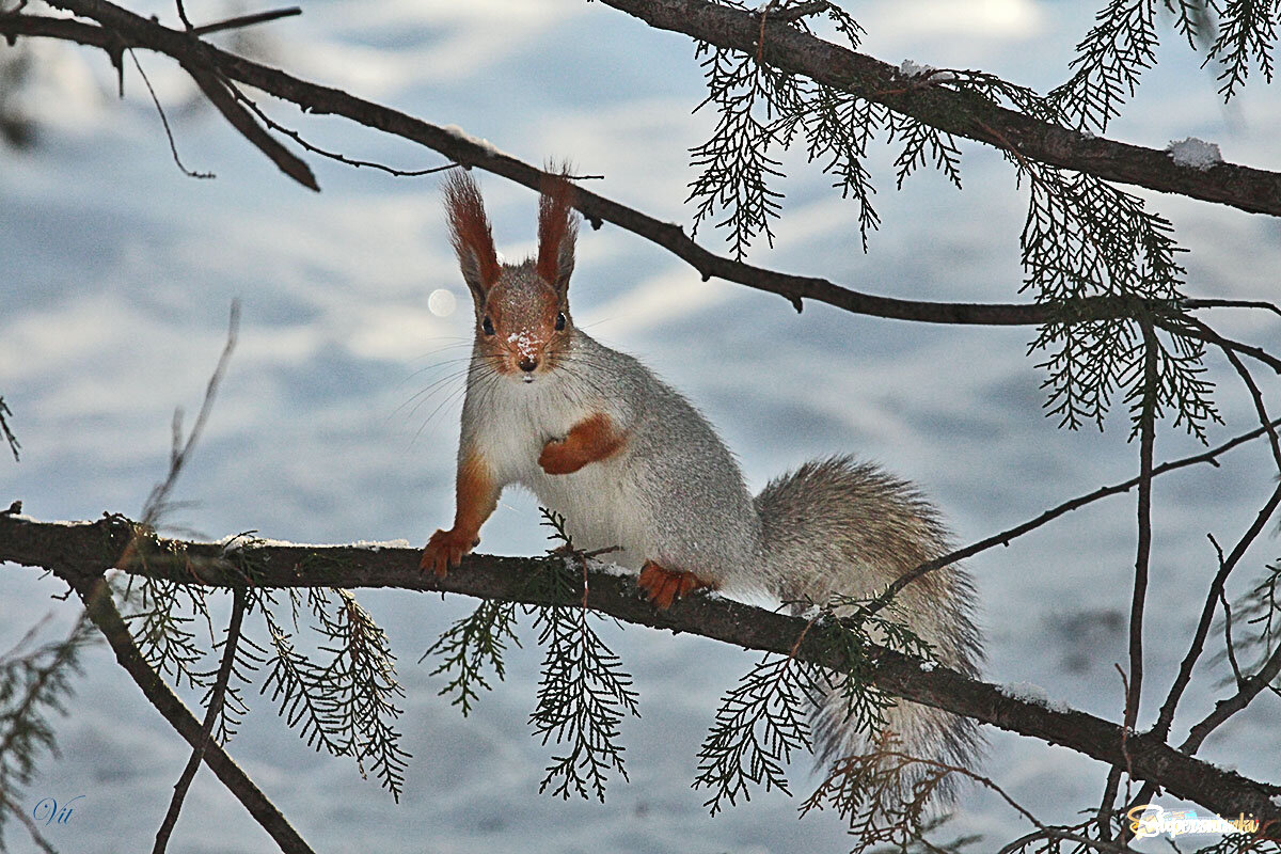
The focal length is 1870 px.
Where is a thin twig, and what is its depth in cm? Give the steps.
Position in the image: (1140, 569)
Opposite edges: (1109, 834), (1148, 322)
Size in the image = √((1148 - 1109)² + (834 - 322)²) = 513 px
Actual size ≈ 22.0 cm
Depth = focal length · actual size / size in the image = 1870 · 22.0 / 513 = 80.2 cm
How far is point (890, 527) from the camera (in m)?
1.059
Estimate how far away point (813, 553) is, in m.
1.036
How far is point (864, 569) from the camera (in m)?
1.039
